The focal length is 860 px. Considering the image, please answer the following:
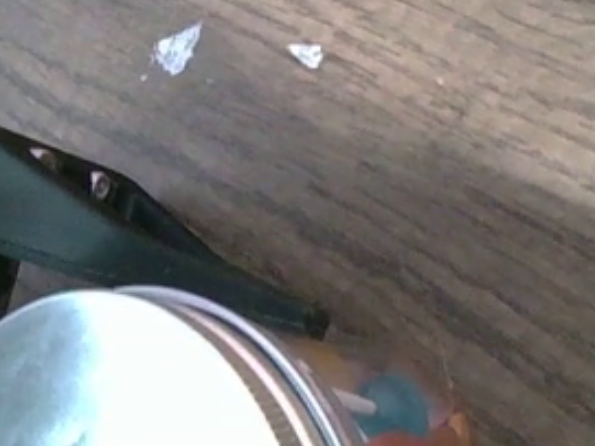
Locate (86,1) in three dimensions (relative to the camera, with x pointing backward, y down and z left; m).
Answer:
(-0.250, -0.065, 0.062)

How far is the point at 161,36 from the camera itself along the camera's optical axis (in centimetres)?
22.8

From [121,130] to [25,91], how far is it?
0.156 ft

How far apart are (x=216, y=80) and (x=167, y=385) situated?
0.12m

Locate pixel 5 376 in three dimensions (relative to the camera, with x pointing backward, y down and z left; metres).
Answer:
(-0.130, 0.023, 0.045)

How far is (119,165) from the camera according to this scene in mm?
227

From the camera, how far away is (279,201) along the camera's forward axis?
0.20 metres

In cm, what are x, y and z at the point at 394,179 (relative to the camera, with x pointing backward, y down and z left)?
(-17.9, -0.9, -2.0)

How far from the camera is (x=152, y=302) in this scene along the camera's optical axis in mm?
119

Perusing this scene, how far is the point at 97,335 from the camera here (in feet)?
0.40

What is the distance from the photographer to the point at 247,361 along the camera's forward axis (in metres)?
0.11

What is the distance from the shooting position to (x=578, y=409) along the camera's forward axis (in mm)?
149

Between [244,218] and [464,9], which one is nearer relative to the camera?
[464,9]

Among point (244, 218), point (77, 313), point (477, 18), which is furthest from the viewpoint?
point (244, 218)

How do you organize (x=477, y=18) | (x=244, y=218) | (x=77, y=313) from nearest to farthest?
(x=77, y=313) → (x=477, y=18) → (x=244, y=218)

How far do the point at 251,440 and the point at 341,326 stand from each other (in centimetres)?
7.6

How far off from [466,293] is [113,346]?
0.07m

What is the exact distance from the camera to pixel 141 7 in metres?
0.23

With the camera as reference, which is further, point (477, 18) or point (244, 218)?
point (244, 218)

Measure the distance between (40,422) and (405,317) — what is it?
0.08 metres

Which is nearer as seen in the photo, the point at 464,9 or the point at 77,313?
the point at 77,313

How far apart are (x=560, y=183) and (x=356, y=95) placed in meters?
0.05

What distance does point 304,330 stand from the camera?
15.4 centimetres
